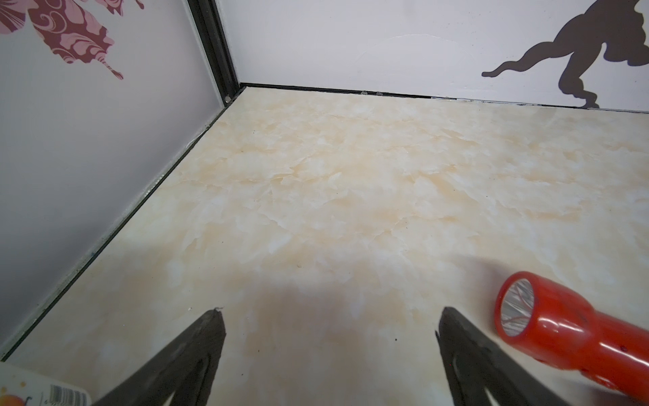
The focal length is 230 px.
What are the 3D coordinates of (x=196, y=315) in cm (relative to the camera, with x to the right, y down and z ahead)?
(-9.5, 8.2, 16.5)

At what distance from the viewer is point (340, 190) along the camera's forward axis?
0.801 ft

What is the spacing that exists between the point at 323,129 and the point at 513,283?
0.840 ft

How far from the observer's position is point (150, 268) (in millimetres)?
189

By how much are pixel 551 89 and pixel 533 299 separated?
0.41 metres

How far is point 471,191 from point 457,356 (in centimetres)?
20.0

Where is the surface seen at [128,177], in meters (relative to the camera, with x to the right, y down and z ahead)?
(-0.246, -0.021, 0.281)

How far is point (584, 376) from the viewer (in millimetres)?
132

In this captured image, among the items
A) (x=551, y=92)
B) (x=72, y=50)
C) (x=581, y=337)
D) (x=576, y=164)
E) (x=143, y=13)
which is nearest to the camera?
(x=581, y=337)

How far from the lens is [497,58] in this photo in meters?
0.36

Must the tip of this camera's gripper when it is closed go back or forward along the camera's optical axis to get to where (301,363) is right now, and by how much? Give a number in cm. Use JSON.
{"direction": "forward", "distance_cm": 5.1}

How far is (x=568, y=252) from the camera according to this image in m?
0.19

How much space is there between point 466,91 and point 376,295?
0.39 metres

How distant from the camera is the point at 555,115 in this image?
340 millimetres

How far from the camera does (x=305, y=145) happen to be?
0.30 meters

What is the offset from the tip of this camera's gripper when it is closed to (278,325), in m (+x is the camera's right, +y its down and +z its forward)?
(-0.034, 0.036, 0.065)

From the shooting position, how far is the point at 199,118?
1.276 ft

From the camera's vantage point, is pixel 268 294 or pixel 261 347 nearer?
pixel 261 347

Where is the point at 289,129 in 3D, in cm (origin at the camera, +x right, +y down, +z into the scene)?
(-5.2, -8.9, 32.4)

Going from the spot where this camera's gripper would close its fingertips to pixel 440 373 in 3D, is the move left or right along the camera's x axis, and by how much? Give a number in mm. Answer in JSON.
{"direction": "right", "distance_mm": 72}

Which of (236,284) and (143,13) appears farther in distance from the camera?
(143,13)

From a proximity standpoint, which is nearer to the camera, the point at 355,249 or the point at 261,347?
the point at 261,347

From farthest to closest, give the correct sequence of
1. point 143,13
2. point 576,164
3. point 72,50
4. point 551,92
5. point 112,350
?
1. point 551,92
2. point 143,13
3. point 576,164
4. point 72,50
5. point 112,350

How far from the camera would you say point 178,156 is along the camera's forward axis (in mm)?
347

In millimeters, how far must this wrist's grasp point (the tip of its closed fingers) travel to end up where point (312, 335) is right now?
74

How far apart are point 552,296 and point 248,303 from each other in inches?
7.67

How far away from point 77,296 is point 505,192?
394 mm
